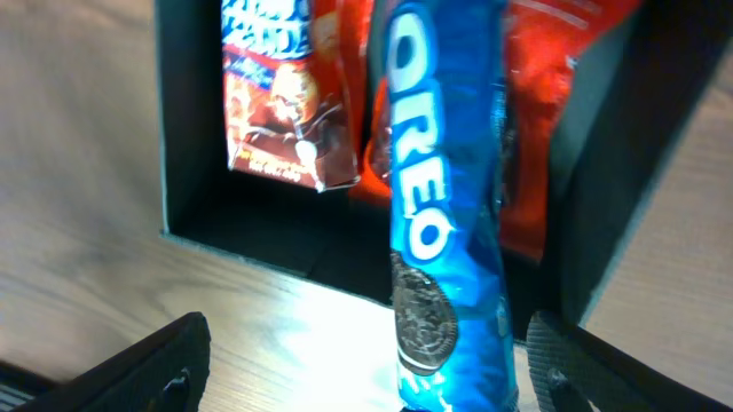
Robot, is the red packet at (550, 115) under 20 centimeters from your finger tips?
Answer:
yep
What's the approach distance from the fingertips to the blue cookie packet at (441, 195)?
Answer:
3.5 centimeters
Which horizontal and vertical shift centers the end effector on the blue cookie packet at (441, 195)?
Answer:
right by 2.4 centimeters / up by 2.6 centimeters
